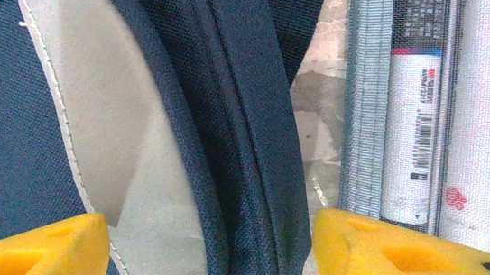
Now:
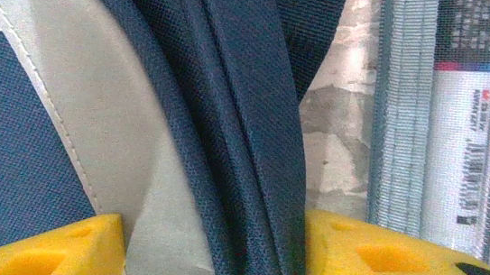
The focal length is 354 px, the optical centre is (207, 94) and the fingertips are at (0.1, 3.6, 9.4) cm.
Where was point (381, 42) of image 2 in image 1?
[350, 34]
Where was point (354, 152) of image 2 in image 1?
[331, 127]
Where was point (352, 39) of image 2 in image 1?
[329, 32]
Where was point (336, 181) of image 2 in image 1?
[317, 152]
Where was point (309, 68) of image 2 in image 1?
[296, 58]
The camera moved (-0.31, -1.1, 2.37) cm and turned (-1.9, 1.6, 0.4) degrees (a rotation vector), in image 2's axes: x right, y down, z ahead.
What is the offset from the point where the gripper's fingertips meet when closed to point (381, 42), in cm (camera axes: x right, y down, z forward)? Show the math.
Match in image 1: (350, 34)
Lens distortion: small
With the camera's turn undone = (350, 34) rotated by (1.9, -1.6, -0.4) degrees = (339, 22)
Disparity in x = 339 - 381 = -42 px
Pixels from centre = 339 - 207 = 132 px
Depth = (focal length * move right - pixels from centre * move ahead) / disparity = (354 * (-0.31) - 132 * 2.37) / (-42) = (-109.74 - 312.84) / (-42) = -422.58 / (-42) = 10.1 cm
Right of the camera = (x - centre x) * depth / focal length = (381 - 207) * 10.1 / 354 = 5.0 cm
Down from the camera = (y - centre y) * depth / focal length = (42 - 94) * 10.1 / 354 = -1.5 cm
From the fingertips = (right, down, depth) - fingertips = (5.0, -1.5, 10.1) - (0.1, 3.6, 9.4) = (4.9, -5.1, 0.7) cm
Is that point where the fingertips would close? no
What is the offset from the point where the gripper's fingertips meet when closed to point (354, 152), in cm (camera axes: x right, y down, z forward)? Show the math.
Match in image 1: (331, 127)
Lens distortion: small
With the camera's turn undone = (331, 127) rotated by (1.9, -1.6, -0.4) degrees = (320, 114)
Disparity in y = 114 - 152 = -38 px
Pixels from centre = 114 - 94 = 20 px
Depth = (focal length * move down - pixels from centre * move ahead) / disparity = (354 * (-1.1) - 20 * 2.37) / (-38) = (-389.4 - 47.4) / (-38) = -436.8 / (-38) = 11.5 cm
Right of the camera = (x - centre x) * depth / focal length = (354 - 207) * 11.5 / 354 = 4.8 cm
Down from the camera = (y - centre y) * depth / focal length = (152 - 94) * 11.5 / 354 = 1.9 cm
From the fingertips = (right, down, depth) - fingertips = (4.8, 1.9, 11.5) - (0.1, 3.6, 9.4) = (4.7, -1.7, 2.1) cm
Is that point where the fingertips would close? no
